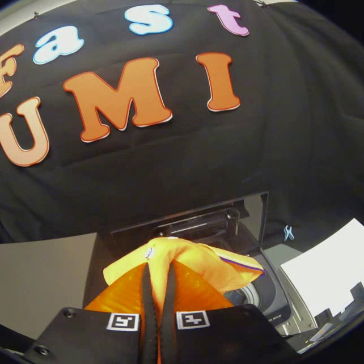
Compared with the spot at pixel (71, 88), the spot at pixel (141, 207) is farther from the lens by 311 millimeters.
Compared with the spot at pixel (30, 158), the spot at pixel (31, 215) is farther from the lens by 140 millimeters.
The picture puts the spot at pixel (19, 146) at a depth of 547 millimeters.
